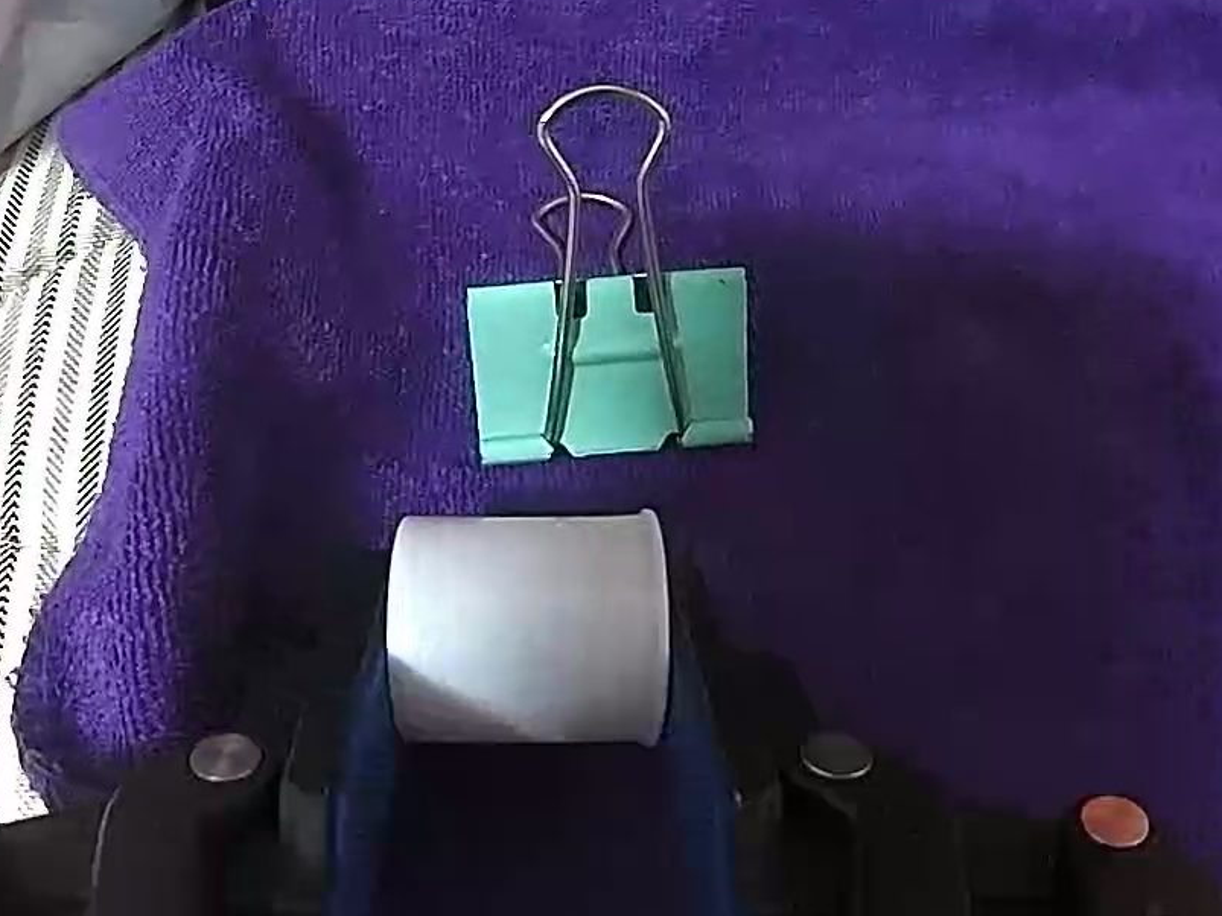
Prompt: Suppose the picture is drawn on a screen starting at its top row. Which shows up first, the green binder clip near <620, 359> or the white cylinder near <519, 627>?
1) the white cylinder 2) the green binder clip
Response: 2

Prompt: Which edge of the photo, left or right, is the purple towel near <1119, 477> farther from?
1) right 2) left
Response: 2

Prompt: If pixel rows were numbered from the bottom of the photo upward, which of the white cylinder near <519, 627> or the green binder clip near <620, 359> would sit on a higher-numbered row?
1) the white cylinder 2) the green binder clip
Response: 2

